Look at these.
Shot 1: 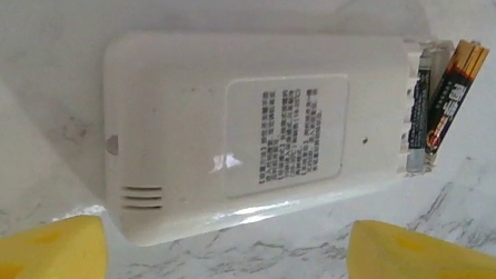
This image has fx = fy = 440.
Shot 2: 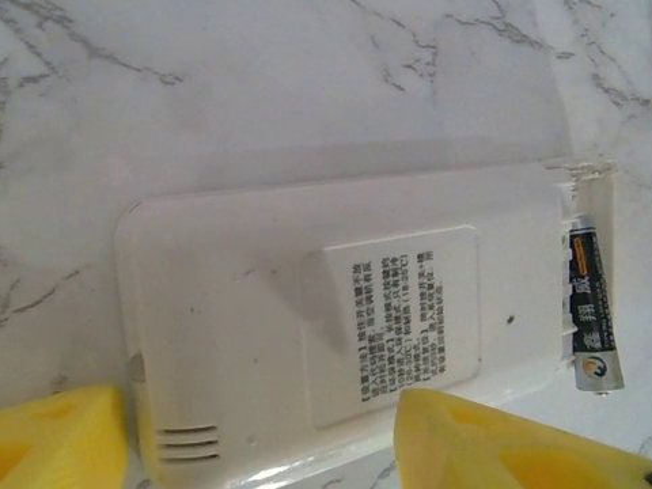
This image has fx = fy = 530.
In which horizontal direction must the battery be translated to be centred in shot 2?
left
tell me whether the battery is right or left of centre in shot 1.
right
